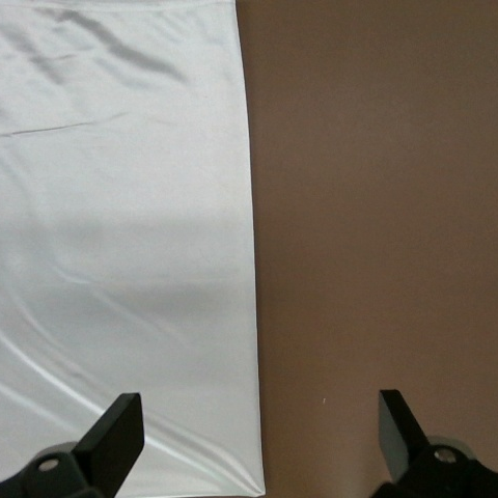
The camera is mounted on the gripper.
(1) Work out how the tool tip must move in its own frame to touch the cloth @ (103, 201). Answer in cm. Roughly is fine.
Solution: Left 22cm; up 8cm; forward 36cm
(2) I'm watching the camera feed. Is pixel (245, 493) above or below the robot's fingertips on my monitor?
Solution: Below
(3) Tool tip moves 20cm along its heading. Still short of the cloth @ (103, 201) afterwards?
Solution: Yes
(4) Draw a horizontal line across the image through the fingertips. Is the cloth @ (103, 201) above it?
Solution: Yes
